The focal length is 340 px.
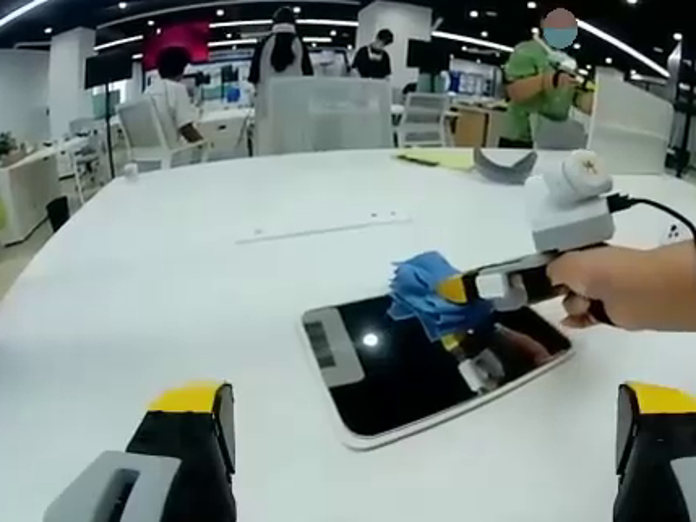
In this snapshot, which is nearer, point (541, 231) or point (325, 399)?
point (541, 231)

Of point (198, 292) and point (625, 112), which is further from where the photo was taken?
point (625, 112)

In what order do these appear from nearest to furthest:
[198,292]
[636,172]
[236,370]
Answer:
[236,370] < [198,292] < [636,172]

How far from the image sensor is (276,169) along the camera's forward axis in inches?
34.94

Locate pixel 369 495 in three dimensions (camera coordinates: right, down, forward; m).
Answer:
(0.005, 0.151, 0.184)

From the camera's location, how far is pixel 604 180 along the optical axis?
19.3cm

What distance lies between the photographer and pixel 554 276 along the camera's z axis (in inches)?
9.07

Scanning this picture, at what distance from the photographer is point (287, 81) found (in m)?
1.02

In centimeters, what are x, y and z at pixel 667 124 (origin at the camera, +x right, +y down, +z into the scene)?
(139.2, -60.4, 92.8)

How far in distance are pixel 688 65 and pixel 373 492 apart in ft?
7.72

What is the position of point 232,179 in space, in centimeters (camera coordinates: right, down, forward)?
(-29.6, -19.7, 81.2)

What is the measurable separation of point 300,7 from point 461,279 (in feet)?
21.68

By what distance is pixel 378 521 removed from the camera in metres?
0.17

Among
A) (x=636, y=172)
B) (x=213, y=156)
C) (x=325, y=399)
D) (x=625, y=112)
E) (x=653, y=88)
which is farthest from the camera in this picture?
(x=653, y=88)

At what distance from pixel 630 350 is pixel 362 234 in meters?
0.40

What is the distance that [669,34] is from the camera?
2652 millimetres

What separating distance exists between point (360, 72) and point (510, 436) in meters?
4.58

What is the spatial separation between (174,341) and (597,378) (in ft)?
1.34

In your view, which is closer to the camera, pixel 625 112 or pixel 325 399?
pixel 325 399

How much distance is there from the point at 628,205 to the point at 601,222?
0.04 meters

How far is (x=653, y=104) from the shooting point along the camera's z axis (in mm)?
855

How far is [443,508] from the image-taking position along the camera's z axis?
169 mm

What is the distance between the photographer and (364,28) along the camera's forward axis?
5.04m
